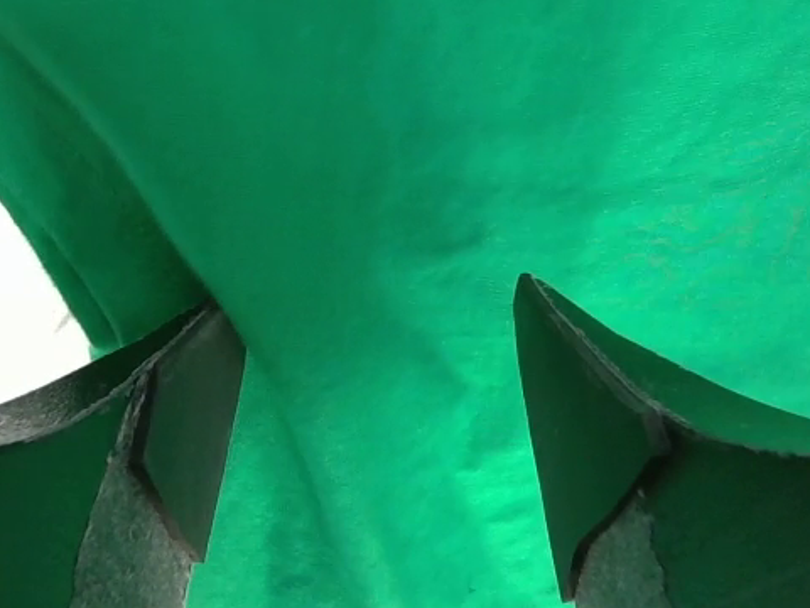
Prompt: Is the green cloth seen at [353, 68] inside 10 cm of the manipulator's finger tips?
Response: yes

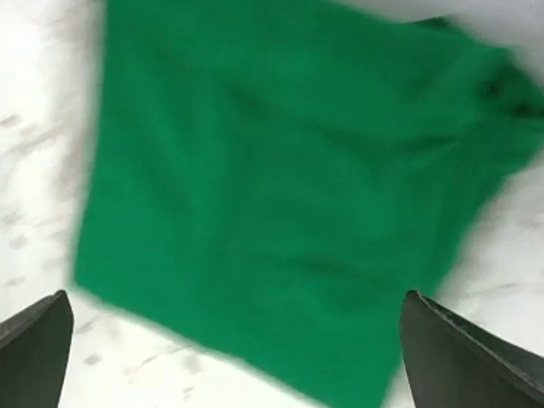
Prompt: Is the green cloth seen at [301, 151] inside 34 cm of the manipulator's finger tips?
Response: yes

